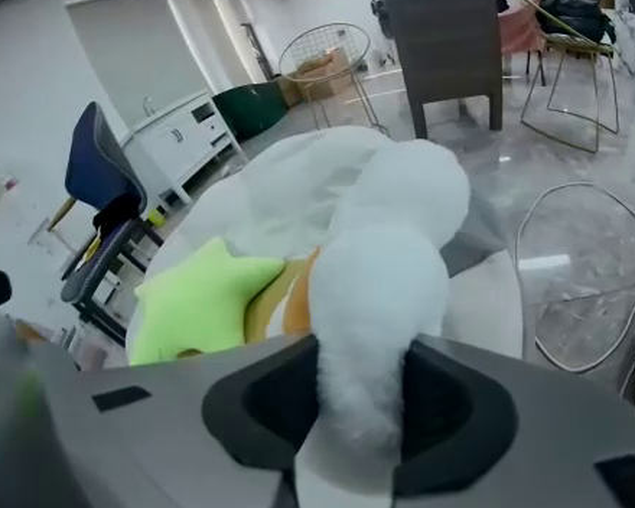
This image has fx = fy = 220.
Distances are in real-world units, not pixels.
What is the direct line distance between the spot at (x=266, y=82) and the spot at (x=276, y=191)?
I get 287.8 cm.
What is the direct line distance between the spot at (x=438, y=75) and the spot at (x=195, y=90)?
I get 305.4 cm.
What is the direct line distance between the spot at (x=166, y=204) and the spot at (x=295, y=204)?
I get 207.4 cm.
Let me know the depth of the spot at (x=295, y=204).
57.0 cm, roughly.
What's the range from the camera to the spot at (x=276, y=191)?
I'd say 59.5 cm.
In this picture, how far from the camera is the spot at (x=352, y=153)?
Depth: 45.8 cm.
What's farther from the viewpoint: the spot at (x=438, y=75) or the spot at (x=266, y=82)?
The spot at (x=266, y=82) sits farther back.
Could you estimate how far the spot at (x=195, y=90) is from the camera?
I'd estimate 232.1 cm.
